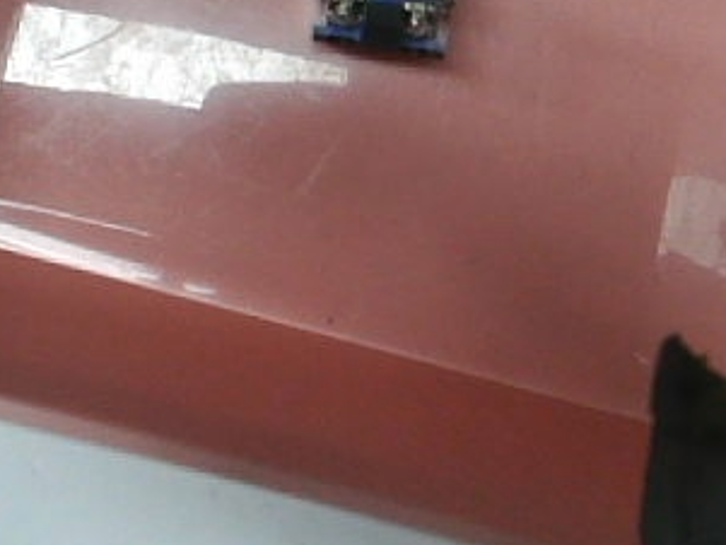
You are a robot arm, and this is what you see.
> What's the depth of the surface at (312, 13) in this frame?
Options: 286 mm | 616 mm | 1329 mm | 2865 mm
286 mm
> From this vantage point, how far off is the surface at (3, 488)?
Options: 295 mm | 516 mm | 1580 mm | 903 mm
295 mm
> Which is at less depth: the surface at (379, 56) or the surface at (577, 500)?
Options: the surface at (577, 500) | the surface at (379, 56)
the surface at (577, 500)
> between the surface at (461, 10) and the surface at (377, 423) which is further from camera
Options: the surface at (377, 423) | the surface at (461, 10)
the surface at (461, 10)
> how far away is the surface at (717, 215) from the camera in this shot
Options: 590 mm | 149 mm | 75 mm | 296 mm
296 mm
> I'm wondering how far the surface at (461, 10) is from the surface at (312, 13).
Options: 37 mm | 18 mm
37 mm
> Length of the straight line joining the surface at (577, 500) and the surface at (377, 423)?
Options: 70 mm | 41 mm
41 mm
